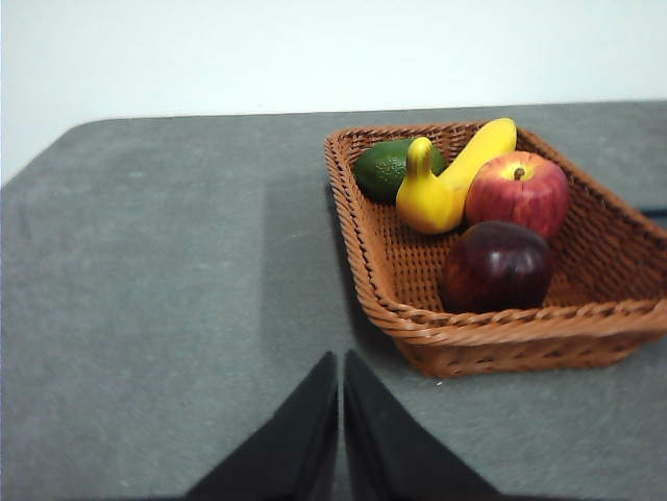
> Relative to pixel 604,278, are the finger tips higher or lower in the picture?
Lower
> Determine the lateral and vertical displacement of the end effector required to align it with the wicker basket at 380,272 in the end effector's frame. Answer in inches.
0.8 inches to the right; 1.4 inches down
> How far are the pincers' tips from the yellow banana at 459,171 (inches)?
Approximately 11.2 inches
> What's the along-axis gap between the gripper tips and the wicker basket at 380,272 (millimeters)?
Approximately 144 millimeters
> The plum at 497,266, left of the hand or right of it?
Right
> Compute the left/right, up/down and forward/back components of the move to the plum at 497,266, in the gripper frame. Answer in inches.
3.4 inches to the right; 1.2 inches down; 5.6 inches forward
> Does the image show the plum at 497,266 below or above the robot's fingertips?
Above
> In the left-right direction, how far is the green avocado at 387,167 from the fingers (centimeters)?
3.9 centimeters to the right
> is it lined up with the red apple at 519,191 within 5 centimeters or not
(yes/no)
No
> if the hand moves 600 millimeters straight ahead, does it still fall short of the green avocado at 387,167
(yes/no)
No
